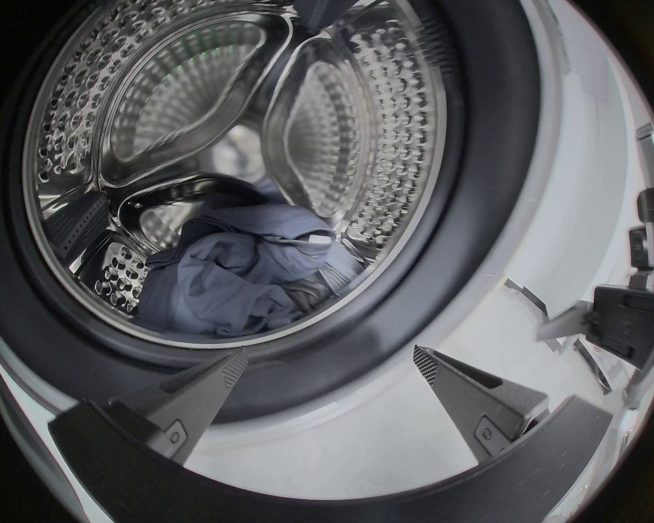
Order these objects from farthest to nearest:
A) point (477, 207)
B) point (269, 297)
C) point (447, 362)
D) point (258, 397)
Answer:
point (269, 297)
point (258, 397)
point (477, 207)
point (447, 362)

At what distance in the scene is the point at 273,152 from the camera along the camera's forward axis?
0.788 ft

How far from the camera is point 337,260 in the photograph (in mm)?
277

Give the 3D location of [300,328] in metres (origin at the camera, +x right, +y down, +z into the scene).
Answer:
(-0.025, 0.070, 0.175)

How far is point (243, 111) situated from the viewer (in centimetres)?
18.4

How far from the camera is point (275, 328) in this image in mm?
177

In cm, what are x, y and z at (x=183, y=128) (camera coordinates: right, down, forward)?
(-19.6, -18.3, 16.5)

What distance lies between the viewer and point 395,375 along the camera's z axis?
120 mm

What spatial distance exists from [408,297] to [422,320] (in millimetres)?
24

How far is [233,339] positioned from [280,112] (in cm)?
30.3

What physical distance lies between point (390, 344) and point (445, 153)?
0.17 m

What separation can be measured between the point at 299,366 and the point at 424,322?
0.376ft

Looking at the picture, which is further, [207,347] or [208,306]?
[208,306]

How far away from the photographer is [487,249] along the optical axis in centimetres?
9.3

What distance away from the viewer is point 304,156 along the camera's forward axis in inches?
10.73

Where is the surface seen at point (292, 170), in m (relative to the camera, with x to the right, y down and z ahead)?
(-0.056, -0.153, 0.275)

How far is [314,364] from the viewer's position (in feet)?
0.48

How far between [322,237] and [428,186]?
0.16 m

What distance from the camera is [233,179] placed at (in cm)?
24.5

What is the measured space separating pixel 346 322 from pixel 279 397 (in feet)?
0.30

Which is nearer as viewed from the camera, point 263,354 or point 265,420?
point 265,420

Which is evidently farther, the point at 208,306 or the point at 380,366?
the point at 208,306

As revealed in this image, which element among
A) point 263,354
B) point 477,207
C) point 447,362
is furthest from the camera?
point 263,354
